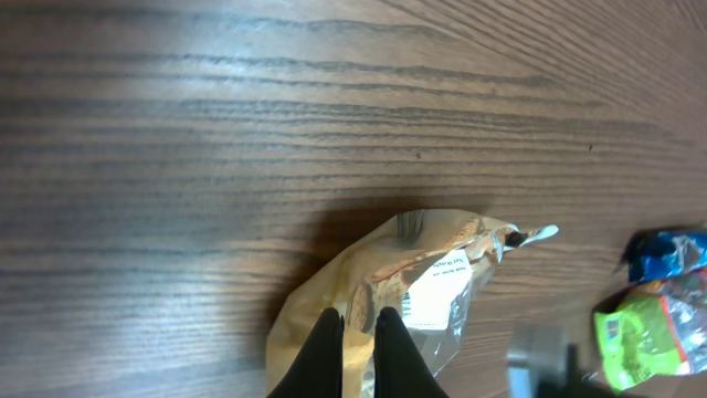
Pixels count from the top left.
The spot at pixel (344,45) has a depth from the camera of 16.5 centimetres.
In terms of distance to the camera, between the spot at pixel (583,281) and the spot at pixel (305,66) the larger belongs to the spot at pixel (583,281).
The 3D distance between the spot at pixel (409,165) and the spot at pixel (583,281) comes to 27.6 centimetres.
The spot at pixel (409,165) has a depth from the camera of 20.6 centimetres.
Measured from the camera, the spot at pixel (87,315) is 15.4 centimetres away.
Of the spot at pixel (417,42) and the spot at pixel (653,178), the camera is closer to the spot at pixel (417,42).
